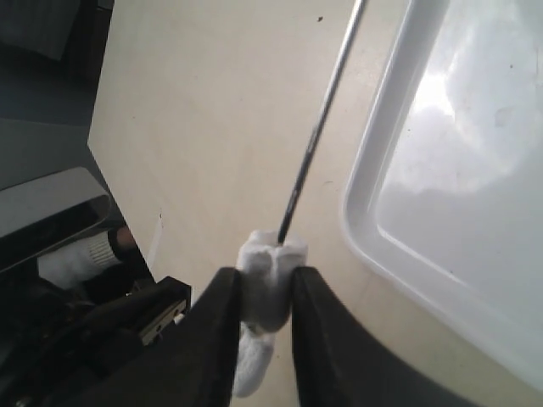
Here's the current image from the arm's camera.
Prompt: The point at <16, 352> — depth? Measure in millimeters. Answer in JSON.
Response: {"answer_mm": 178}

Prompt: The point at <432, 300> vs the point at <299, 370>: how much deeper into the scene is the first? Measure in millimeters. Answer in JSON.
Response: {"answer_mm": 92}

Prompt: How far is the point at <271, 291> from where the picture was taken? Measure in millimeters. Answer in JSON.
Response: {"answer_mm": 113}

